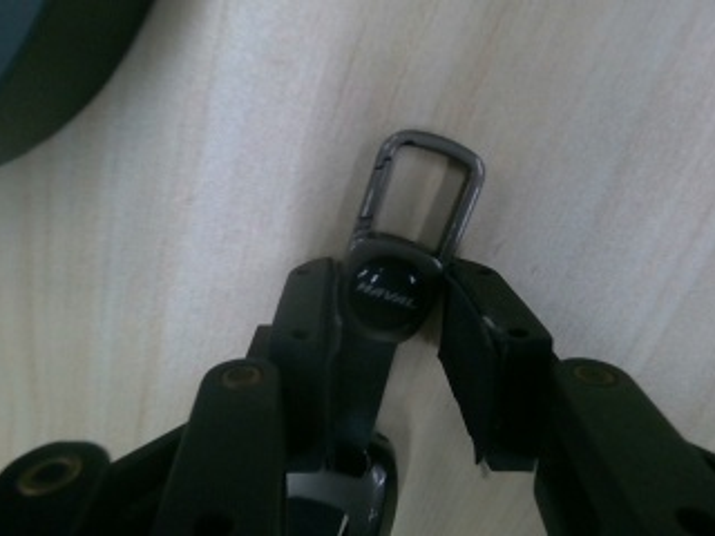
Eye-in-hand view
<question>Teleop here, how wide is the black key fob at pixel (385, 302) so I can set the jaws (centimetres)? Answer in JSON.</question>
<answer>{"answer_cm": 2.1}</answer>
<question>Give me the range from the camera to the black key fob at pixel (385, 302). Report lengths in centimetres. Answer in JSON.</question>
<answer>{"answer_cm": 8.7}</answer>
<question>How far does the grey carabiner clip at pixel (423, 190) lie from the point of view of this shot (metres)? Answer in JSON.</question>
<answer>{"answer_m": 0.101}</answer>
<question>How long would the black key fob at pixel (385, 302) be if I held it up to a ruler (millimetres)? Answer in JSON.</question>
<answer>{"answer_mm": 42}</answer>
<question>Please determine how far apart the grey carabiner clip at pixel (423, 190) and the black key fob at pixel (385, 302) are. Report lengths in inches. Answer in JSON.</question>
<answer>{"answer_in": 1.1}</answer>
